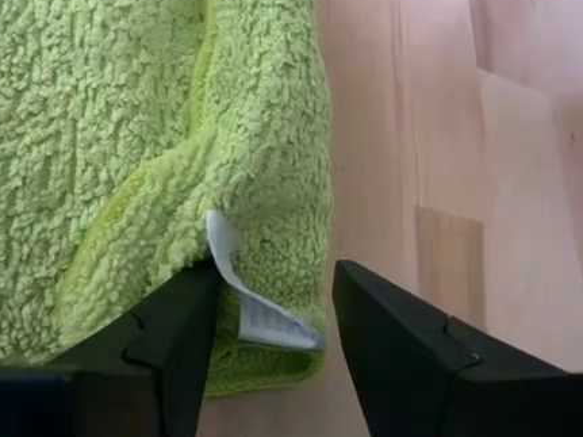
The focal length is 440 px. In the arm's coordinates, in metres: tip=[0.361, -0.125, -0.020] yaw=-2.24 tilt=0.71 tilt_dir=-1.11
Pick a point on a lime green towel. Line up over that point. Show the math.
Lime green towel: at (10, 149)
Going straight down, the gripper lands at: (281, 281)
Error right in the picture ≈ -0.066 m
Error up in the picture ≈ 0.029 m
Picture right, in the arm's axes = (cos(yaw), sin(yaw)) = (cos(-2.24), sin(-2.24)) = (-0.620, -0.784)
Picture up, in the arm's axes = (-sin(yaw), cos(yaw)) = (0.784, -0.620)
Move = error right × picture right + error up × picture up = -0.066 × (-0.620, -0.784) + 0.029 × (0.784, -0.620) = (0.064, 0.034) m
Goal = tip + move = (0.361, -0.125) + (0.064, 0.034) = (0.425, -0.091) m
Length of the move = √(0.064² + 0.034²) = 0.072 m
Lined up before moving (within 0.02 m)? 0.072 ≥ 0.02, so no
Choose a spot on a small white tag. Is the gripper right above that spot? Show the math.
Small white tag: at (245, 290)
Going straight down, the gripper lands at: (281, 281)
Error right in the picture ≈ -0.013 m
Error up in the picture ≈ -0.003 m
Picture right, in the arm's axes = (cos(yaw), sin(yaw)) = (cos(-2.24), sin(-2.24)) = (-0.620, -0.784)
Picture up, in the arm's axes = (-sin(yaw), cos(yaw)) = (0.784, -0.620)
Move = error right × picture right + error up × picture up = -0.013 × (-0.620, -0.784) + (-0.003) × (0.784, -0.620) = (0.006, 0.012) m
Goal = tip + move = (0.361, -0.125) + (0.006, 0.012) = (0.367, -0.113) m
Length of the move = √(0.006² + 0.012²) = 0.013 m
Lined up (within 0.02 m)? 0.013 < 0.02, so yes
